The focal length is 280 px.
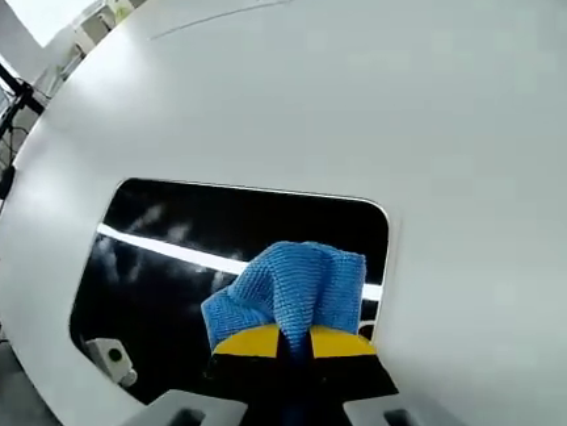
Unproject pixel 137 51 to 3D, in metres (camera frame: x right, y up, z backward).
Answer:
(-0.287, 0.314, -0.419)

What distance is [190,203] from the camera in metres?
0.19

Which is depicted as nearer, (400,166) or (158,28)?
(400,166)

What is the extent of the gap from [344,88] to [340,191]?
98mm

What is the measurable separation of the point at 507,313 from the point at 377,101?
0.563ft

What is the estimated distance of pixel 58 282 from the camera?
0.689 feet

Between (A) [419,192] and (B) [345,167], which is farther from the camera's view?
(B) [345,167]

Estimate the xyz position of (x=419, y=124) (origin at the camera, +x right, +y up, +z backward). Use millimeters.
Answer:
(97, 62, -172)

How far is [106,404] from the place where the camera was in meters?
0.14

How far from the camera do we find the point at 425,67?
19.5cm

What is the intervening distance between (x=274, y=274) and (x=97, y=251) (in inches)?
7.27

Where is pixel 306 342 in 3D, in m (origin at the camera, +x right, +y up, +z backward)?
(0.009, -0.050, -0.099)

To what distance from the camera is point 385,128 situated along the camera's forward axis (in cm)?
17.9

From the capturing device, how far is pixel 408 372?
0.369ft

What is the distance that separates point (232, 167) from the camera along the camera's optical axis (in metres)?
0.20

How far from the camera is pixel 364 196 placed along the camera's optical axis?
0.528 feet

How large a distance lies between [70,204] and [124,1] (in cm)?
404.7

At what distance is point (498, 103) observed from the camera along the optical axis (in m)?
0.16

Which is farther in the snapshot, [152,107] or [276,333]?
[152,107]

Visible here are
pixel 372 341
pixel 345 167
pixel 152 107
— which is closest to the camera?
pixel 372 341

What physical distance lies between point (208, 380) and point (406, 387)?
0.333 ft

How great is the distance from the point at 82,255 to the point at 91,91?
0.39 meters

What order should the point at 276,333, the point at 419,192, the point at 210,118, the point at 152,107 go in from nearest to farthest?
the point at 276,333
the point at 419,192
the point at 210,118
the point at 152,107
